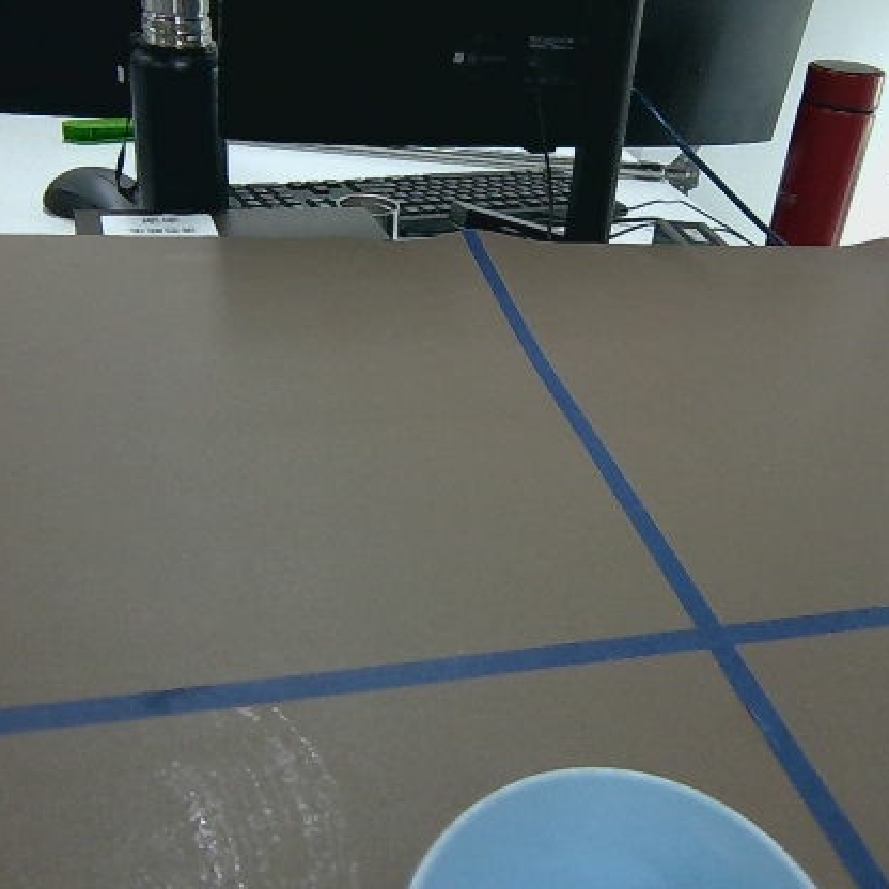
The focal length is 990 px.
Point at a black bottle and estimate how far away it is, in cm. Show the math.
Pixel: (174, 65)
Endpoints: (134, 102), (217, 97)
Span in pixels = √((217 - 134)² + (102 - 97)²) = 83 px
Actual span ≈ 6.0 cm
Distance from the camera = focal length · actual span / span in pixels = 990 · 6.0 / 83 = 71.6 cm
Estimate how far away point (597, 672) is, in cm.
35.2
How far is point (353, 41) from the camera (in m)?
0.709
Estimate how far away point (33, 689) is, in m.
0.310
